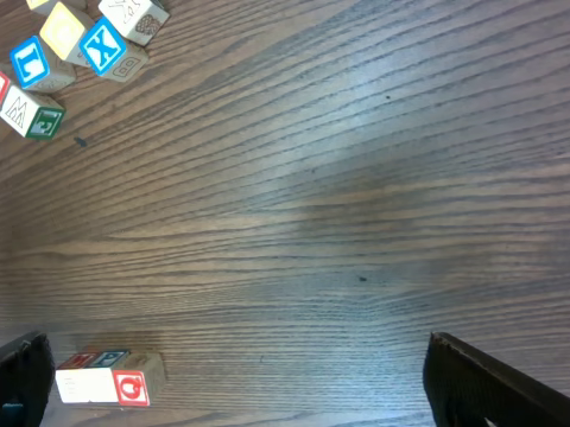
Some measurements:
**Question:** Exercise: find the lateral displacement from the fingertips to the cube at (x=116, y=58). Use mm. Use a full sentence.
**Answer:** In the left-right direction, the cube at (x=116, y=58) is displaced from the claw by 84 mm to the left.

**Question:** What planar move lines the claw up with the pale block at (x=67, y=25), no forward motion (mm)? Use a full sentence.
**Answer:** The in-plane displacement between the gripper axis and the pale block at (x=67, y=25) amounts to 122 mm to the left and 79 mm up.

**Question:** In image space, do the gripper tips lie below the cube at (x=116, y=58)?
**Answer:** Yes.

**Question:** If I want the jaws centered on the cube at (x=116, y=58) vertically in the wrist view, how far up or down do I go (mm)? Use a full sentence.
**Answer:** In the gripper frame, the vertical correction needed to align with the cube at (x=116, y=58) is 57 mm up.

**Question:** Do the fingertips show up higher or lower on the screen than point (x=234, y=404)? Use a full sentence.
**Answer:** The fingertips are higher in the 2D image.

